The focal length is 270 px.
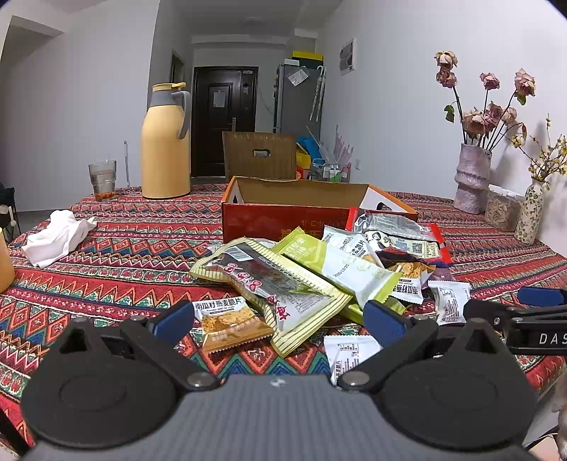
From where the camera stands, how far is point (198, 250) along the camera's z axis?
15.26 inches

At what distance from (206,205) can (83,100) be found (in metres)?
2.91

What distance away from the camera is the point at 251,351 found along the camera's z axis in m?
0.21

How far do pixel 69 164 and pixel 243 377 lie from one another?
345.8 centimetres

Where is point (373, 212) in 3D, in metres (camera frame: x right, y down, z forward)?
(0.144, -0.037, 0.389)

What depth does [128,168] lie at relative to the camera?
2.50 metres

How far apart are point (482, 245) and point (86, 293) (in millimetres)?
744

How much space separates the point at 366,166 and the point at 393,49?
3.021 ft

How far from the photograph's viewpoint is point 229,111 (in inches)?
173.26

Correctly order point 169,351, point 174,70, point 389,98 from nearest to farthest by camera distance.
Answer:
point 169,351
point 389,98
point 174,70

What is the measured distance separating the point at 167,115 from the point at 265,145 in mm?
778

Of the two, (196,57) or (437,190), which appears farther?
(196,57)

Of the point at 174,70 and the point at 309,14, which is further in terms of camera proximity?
the point at 174,70

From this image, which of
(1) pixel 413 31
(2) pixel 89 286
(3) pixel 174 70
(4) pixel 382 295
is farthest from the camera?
(3) pixel 174 70

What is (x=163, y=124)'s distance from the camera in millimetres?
576

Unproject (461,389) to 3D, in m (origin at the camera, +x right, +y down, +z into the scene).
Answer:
(0.044, 0.037, 0.045)

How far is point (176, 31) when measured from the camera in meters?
2.61

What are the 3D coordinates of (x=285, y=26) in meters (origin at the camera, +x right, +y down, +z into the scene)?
(0.095, -3.269, 3.167)

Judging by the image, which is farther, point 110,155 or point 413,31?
point 110,155

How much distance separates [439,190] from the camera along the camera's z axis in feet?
3.61

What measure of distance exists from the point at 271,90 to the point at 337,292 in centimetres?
487.0

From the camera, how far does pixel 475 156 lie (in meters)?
0.68

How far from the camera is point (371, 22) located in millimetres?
1495
